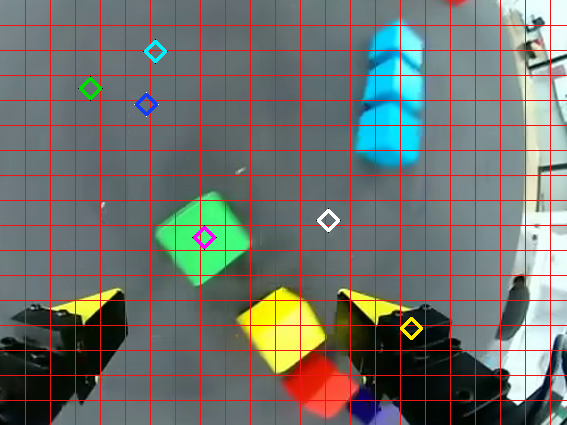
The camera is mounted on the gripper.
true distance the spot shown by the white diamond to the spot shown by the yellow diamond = 11.5 cm
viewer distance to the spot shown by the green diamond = 11.9 cm
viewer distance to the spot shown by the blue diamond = 13.4 cm
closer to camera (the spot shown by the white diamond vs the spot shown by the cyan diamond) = The spot shown by the cyan diamond
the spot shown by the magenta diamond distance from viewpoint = 11.9 cm
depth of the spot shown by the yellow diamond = 7.1 cm
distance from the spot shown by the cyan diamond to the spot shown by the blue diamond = 3.4 cm
